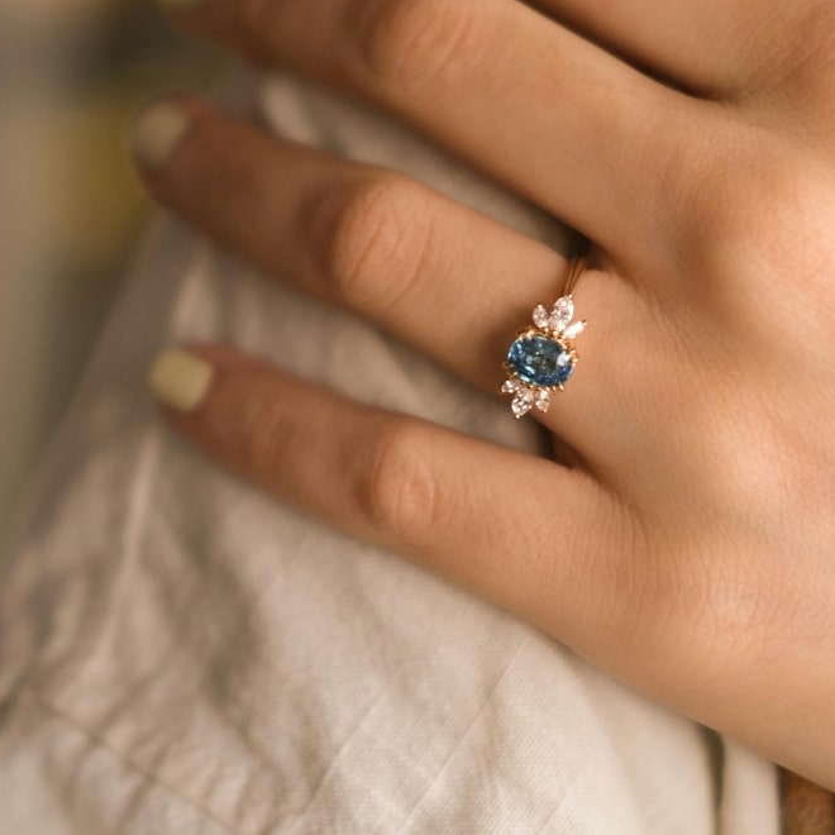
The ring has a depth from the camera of 20 centimeters.
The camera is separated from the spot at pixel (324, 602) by 21 centimeters.
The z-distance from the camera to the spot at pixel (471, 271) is 21 centimeters.
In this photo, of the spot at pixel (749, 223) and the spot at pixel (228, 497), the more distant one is the spot at pixel (228, 497).
